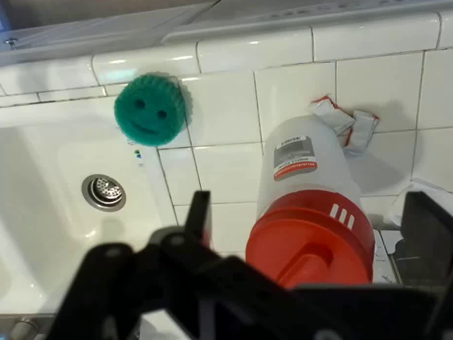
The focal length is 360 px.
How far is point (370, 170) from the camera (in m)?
0.556
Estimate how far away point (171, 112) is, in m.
0.499
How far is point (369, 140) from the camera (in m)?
0.528
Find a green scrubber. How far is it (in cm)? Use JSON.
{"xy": [150, 110], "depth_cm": 49.9}
